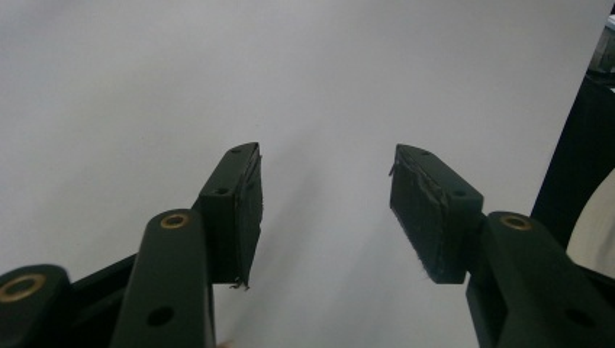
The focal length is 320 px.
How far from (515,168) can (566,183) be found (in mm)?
137

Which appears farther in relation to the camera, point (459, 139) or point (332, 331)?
point (459, 139)

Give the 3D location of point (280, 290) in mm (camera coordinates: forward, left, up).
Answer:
(143, 12, -53)

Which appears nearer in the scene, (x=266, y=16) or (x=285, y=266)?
(x=285, y=266)

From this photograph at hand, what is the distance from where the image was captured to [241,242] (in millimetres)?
84

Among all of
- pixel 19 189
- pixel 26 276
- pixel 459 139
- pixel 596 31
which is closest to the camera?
pixel 26 276

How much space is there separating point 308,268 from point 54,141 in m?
0.132

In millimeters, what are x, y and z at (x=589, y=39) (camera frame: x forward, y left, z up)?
(235, -212, 101)

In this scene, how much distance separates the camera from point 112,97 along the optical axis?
0.512 feet

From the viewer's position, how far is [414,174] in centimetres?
9.5

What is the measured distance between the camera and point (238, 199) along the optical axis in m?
0.081

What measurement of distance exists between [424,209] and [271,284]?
0.084 meters

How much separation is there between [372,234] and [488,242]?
9.1cm

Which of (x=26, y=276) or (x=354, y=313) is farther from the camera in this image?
(x=354, y=313)

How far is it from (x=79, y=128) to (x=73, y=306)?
117 mm

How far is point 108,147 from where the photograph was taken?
14.9cm

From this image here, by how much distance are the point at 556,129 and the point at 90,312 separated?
0.838 feet

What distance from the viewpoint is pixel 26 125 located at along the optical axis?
14.5 centimetres

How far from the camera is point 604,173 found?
289 mm

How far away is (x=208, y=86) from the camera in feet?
0.550

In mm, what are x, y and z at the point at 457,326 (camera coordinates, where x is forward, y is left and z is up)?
(153, -73, -75)

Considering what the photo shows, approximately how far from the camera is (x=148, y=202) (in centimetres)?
14.4

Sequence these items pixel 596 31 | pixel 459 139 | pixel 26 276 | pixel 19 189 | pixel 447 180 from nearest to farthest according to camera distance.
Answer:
pixel 26 276, pixel 447 180, pixel 19 189, pixel 459 139, pixel 596 31
